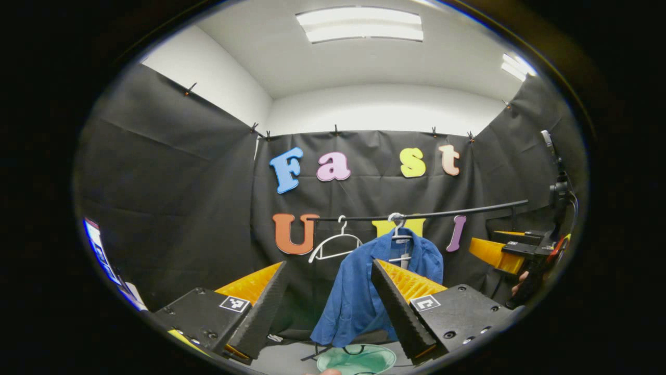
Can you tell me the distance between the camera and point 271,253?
2.956 feet

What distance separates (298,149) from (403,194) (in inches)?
28.78

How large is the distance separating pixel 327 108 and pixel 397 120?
84.2cm

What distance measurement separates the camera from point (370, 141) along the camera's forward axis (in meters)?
1.031

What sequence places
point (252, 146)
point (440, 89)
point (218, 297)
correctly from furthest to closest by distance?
point (440, 89)
point (252, 146)
point (218, 297)

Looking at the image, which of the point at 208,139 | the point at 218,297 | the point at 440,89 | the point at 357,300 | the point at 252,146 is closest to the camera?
the point at 218,297

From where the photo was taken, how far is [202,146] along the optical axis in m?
0.630

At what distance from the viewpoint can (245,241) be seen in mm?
834

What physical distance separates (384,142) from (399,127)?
9.03 inches

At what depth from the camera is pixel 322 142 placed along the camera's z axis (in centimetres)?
106.6

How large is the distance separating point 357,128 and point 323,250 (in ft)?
3.097

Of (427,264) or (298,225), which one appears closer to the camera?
(427,264)

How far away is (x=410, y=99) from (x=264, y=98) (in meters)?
1.943

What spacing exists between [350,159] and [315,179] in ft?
0.853

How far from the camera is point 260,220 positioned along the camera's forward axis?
0.935 m

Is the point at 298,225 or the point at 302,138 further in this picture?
the point at 302,138

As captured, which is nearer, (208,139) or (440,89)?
(208,139)

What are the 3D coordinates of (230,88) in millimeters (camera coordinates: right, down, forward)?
(-1124, -1301, 1229)

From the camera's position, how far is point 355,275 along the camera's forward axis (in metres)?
0.441

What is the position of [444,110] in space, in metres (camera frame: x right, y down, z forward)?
(1.339, -1.109, 1.420)

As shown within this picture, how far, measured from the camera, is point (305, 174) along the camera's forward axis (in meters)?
1.005

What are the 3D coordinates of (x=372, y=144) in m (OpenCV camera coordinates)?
(0.262, -0.351, 1.020)

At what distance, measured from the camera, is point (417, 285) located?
92 millimetres
